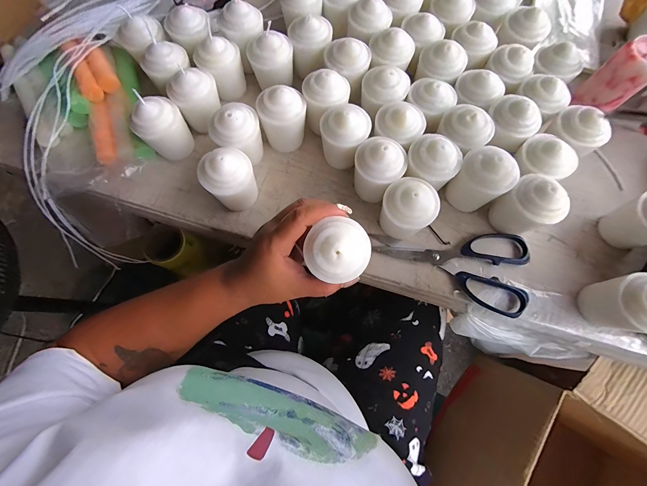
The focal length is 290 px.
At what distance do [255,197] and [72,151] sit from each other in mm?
265

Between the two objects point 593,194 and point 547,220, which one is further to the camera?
point 593,194

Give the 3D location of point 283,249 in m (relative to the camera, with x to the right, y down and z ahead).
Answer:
(-0.035, 0.005, 0.256)

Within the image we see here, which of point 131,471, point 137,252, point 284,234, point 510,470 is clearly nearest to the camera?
point 131,471

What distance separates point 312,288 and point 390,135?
19.6cm

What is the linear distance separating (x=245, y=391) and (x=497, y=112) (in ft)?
1.286

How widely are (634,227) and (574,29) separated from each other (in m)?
0.315

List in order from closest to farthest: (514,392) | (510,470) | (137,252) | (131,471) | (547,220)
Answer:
(131,471) < (547,220) < (510,470) < (514,392) < (137,252)

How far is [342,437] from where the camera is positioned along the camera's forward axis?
0.225 m

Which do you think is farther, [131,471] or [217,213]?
[217,213]

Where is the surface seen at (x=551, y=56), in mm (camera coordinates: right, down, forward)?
(282, -230, 359)

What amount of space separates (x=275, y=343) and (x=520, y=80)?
0.493 m

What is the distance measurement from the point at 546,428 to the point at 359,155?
16.94 inches

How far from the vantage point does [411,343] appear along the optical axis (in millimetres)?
443

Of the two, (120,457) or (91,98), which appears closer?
(120,457)

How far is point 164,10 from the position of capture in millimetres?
413

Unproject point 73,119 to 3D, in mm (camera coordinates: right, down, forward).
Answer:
(-329, -163, 382)

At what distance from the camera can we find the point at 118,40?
38.9 centimetres

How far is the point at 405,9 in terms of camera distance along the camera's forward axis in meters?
0.393

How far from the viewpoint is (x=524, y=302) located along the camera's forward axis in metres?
0.318

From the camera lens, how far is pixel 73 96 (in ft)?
1.192

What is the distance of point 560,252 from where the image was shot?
13.65 inches

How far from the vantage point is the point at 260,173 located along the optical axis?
38.0 cm
